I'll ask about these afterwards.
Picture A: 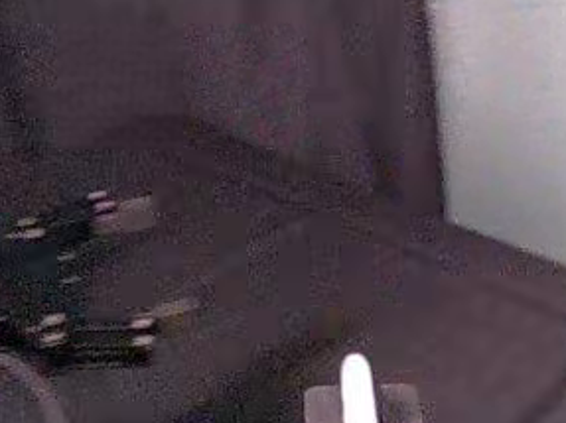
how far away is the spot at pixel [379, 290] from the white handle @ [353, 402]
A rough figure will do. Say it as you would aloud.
Sixteen inches
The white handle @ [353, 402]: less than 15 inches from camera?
Yes
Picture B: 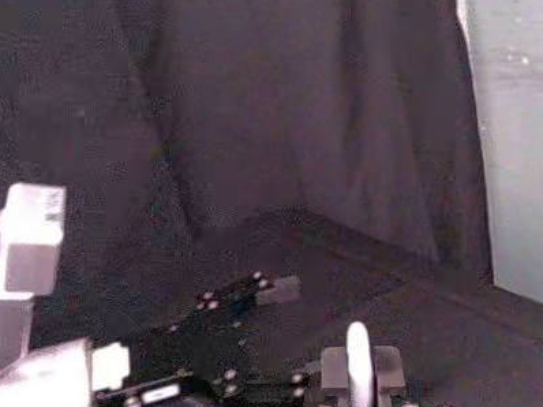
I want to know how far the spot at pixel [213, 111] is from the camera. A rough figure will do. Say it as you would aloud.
Thirty-two inches
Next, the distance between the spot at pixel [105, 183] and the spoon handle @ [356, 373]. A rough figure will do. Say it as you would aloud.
Twenty-seven inches
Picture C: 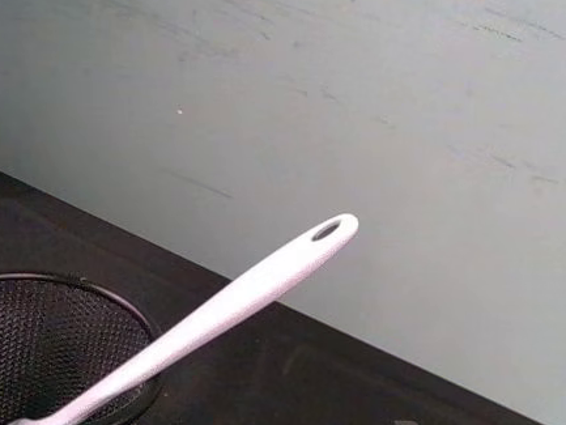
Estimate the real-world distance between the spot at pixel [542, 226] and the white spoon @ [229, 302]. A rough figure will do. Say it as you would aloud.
Twenty-four inches
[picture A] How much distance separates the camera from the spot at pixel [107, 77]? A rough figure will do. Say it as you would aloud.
Thirty-five inches
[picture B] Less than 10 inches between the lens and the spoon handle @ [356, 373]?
Yes
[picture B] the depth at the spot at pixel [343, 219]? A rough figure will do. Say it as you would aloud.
Thirty-seven inches
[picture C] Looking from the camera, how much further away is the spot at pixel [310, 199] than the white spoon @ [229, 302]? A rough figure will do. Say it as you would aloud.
Twenty-two inches
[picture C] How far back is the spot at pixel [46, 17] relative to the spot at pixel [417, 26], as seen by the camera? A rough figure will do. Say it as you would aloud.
Five inches
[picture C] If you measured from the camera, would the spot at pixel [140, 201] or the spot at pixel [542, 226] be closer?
The spot at pixel [542, 226]
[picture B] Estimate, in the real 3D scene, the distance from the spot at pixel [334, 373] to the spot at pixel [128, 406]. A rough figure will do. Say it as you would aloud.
Ten inches
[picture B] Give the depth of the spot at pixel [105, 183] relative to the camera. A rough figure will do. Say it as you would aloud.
Thirty-one inches
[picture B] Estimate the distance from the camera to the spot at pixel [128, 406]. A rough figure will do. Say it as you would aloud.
Fourteen inches
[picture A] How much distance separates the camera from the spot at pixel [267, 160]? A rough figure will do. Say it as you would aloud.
Thirty inches
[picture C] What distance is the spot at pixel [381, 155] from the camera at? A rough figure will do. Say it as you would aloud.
Twenty-seven inches
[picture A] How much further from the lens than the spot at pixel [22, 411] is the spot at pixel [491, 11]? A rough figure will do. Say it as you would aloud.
Fourteen inches
